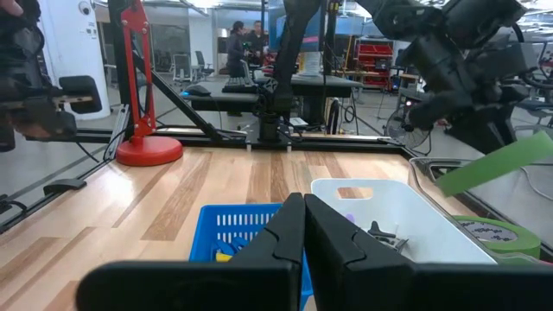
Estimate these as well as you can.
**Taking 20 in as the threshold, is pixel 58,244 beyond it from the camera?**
Nope

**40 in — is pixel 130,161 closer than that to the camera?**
Yep

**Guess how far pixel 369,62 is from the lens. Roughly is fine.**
Looks like 152 in.

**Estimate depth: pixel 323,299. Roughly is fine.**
Roughly 3 in.

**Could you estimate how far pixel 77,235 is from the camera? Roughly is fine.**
Roughly 15 in.

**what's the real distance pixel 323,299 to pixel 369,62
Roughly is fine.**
roughly 166 in

